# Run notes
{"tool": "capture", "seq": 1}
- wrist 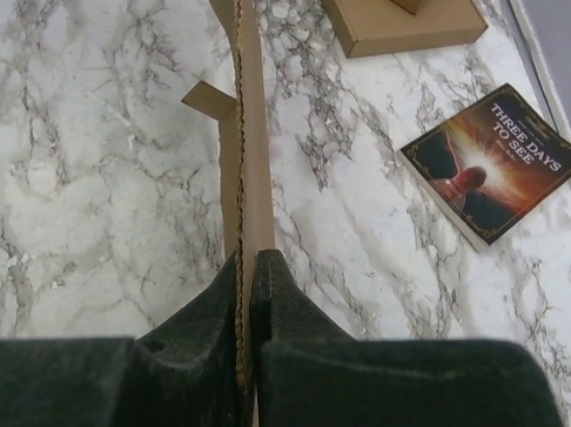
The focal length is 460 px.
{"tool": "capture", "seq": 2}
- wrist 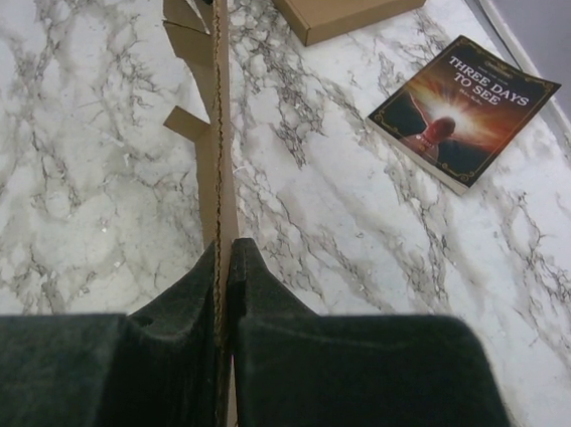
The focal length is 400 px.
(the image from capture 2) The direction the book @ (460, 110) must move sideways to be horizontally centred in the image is left.
